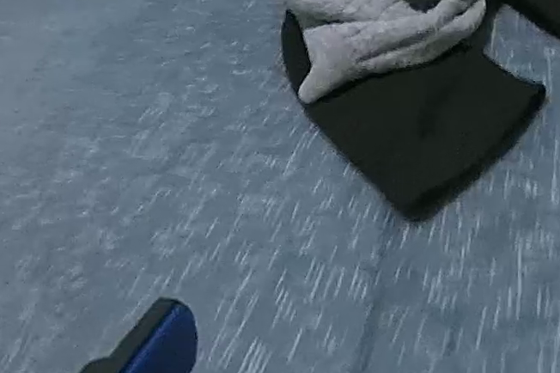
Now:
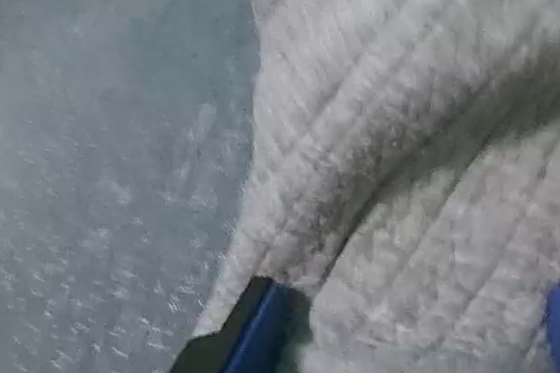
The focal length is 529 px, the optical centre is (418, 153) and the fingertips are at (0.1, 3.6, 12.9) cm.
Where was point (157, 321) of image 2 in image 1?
[112, 231]
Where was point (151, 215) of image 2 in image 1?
[113, 163]
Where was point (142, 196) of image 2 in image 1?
[106, 150]
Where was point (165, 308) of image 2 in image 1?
[120, 222]
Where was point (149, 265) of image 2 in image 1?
[110, 195]
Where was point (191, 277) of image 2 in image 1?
[144, 203]
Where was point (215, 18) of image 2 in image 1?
[177, 34]
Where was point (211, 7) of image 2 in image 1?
[174, 25]
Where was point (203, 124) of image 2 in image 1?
[162, 106]
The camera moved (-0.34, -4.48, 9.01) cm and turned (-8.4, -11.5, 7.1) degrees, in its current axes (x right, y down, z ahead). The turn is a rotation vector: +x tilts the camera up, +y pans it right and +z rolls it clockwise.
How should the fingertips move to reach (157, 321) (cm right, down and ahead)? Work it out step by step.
Same point in image 1: (112, 231)
Lens distortion: large, but it has little effect on this depth
Corrected for the turn = (112, 231) rotated by (8.4, 11.5, -7.1) degrees = (249, 177)
Shift in y = 177 - 321 = -144 px
Pixels from centre = 177 - 153 = 24 px
Depth = (focal length * move down - pixels from centre * move ahead) / shift = (529 * (-4.48) - 24 * 9.01) / (-144) = (-2369.92 - 216.24) / (-144) = -2586.16 / (-144) = 18.0 cm
Right of the camera ≈ -10.1 cm
Down from the camera ≈ 6.5 cm
Offset = (right, down, depth) - fingertips = (-10.1, 6.5, 18.0) - (0.1, 3.6, 12.9) = (-10.2, 2.9, 5.1) cm
Between the fingers? no
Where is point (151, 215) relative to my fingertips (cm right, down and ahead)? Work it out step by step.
Same point in image 1: (113, 163)
Lens distortion: large, but it has little effect on this depth
Corrected for the turn = (113, 163) rotated by (8.4, 11.5, -7.1) degrees = (239, 116)
Shift in y = 116 - 215 = -99 px
Pixels from centre = 116 - 153 = -37 px
Depth = (focal length * move down - pixels from centre * move ahead) / shift = (529 * (-4.48) - (-37) * 9.01) / (-99) = (-2369.92 - (-333.37)) / (-99) = -2036.55 / (-99) = 20.6 cm
Right of the camera ≈ -11.5 cm
Down from the camera ≈ 2.7 cm
Offset = (right, down, depth) - fingertips = (-11.5, 2.7, 20.6) - (0.1, 3.6, 12.9) = (-11.6, -0.9, 7.7) cm
Between the fingers? no
